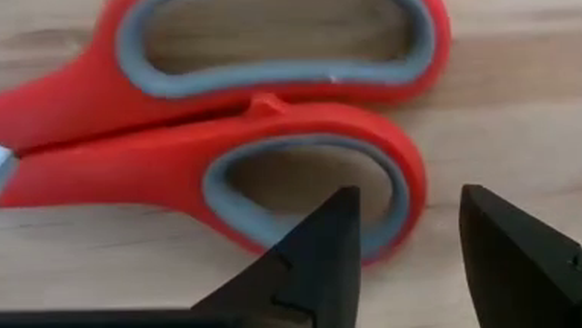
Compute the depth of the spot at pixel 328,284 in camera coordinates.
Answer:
2.6 in
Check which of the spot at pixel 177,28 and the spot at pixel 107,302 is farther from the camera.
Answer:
the spot at pixel 107,302
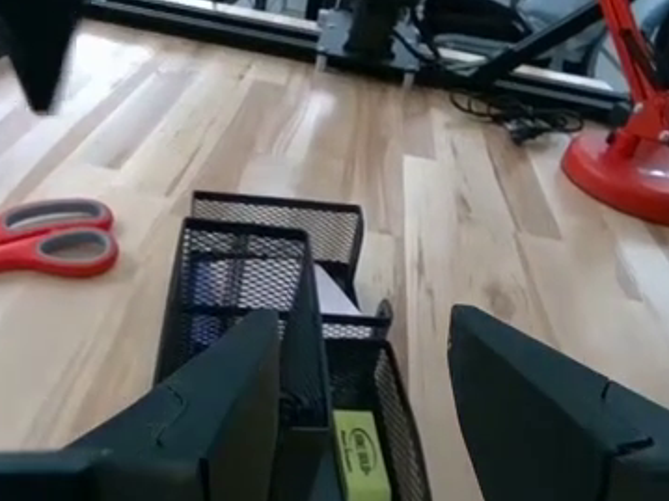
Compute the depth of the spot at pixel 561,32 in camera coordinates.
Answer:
27.3 in
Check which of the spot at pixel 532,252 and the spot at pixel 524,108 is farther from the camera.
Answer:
the spot at pixel 524,108
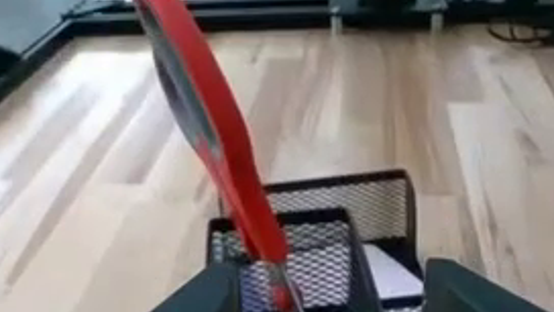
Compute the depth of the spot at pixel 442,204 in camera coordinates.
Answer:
16.5 in
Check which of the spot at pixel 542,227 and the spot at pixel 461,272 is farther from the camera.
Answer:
the spot at pixel 542,227
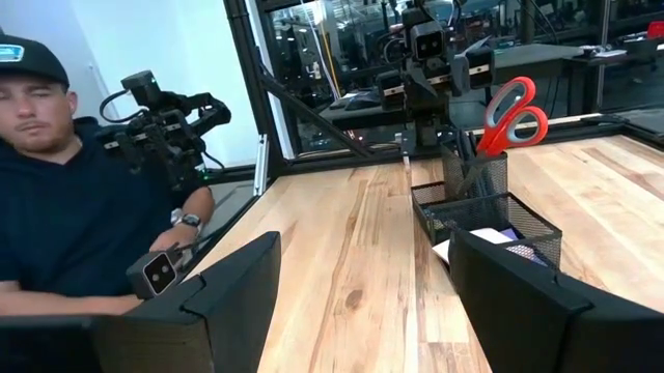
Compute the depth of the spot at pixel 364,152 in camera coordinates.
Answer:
29.9 in
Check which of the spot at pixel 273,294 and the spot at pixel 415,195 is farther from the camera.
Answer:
the spot at pixel 415,195
